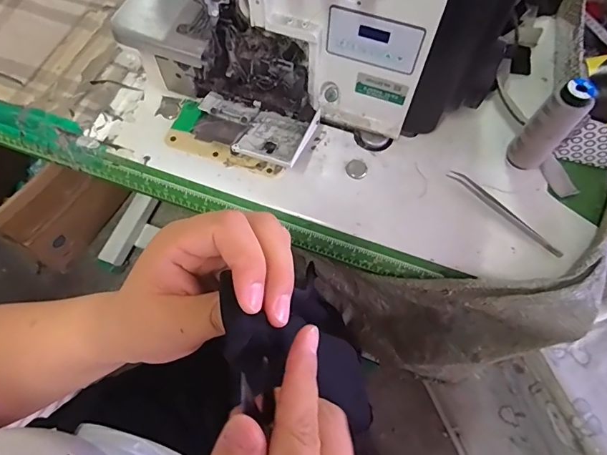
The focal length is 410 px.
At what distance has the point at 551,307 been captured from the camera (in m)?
0.419

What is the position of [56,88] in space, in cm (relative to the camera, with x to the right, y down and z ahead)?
(-31.7, -17.8, 52.0)

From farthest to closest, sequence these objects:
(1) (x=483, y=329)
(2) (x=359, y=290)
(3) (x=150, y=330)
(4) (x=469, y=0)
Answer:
1. (2) (x=359, y=290)
2. (1) (x=483, y=329)
3. (4) (x=469, y=0)
4. (3) (x=150, y=330)

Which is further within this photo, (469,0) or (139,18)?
(139,18)

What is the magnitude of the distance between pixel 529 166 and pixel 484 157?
50mm

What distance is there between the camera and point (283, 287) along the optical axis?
189 mm

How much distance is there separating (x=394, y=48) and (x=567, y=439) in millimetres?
679

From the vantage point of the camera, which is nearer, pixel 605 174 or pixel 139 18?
pixel 139 18

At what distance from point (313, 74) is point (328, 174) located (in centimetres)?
11.2

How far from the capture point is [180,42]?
420 mm

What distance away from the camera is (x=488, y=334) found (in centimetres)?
53.0

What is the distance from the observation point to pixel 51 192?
3.292 feet

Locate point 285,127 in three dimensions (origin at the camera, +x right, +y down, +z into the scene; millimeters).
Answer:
(-21, -116, 476)

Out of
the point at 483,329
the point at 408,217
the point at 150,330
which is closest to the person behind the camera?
the point at 150,330

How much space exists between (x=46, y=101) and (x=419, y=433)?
42.38 inches

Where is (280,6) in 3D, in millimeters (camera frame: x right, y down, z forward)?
(-22, -212, 393)

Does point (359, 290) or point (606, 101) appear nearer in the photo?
point (606, 101)

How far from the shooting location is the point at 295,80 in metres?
0.476

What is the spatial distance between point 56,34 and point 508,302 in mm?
656

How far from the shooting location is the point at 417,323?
0.643m

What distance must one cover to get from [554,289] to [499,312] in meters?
0.056

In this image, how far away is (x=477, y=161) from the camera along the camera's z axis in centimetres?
48.5

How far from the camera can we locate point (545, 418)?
0.711 metres
